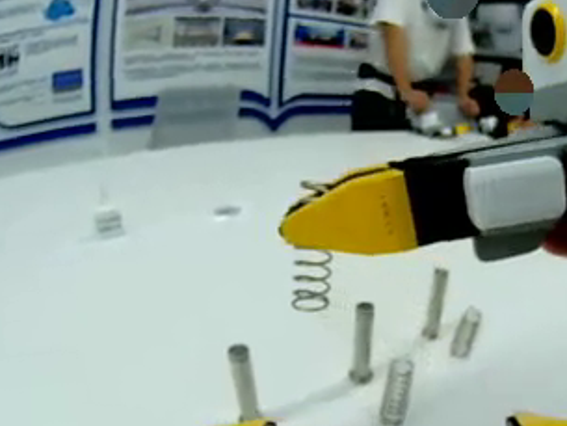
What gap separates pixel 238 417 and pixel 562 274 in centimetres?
37.8

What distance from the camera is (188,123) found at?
1793mm

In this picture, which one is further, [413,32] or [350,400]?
[413,32]

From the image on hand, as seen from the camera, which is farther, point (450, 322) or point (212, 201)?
point (212, 201)

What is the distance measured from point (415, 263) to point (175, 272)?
0.257 meters

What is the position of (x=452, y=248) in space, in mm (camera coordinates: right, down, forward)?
(200, 42, 437)

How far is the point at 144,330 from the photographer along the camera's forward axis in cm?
30.6

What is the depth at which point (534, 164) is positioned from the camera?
0.098m

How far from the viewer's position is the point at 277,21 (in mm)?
2222

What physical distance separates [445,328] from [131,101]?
2111 millimetres

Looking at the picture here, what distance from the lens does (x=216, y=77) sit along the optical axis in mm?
2195

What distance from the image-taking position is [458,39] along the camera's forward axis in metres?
1.551

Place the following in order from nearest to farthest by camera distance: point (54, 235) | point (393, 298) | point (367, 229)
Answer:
point (367, 229) < point (393, 298) < point (54, 235)

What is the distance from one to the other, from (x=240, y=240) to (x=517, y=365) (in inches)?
13.08

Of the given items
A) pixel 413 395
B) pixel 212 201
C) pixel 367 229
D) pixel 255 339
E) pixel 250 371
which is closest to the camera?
pixel 367 229

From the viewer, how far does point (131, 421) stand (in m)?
0.213

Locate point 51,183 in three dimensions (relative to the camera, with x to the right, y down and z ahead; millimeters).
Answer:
(-527, -71, 770)

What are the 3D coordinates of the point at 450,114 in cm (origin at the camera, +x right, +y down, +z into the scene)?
(68.8, -42.9, 152.2)

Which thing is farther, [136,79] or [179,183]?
[136,79]

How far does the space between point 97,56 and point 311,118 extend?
1.427 meters

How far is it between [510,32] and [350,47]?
45.37 inches

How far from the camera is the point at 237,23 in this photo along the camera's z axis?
212.4 centimetres

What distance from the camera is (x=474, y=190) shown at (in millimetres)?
107
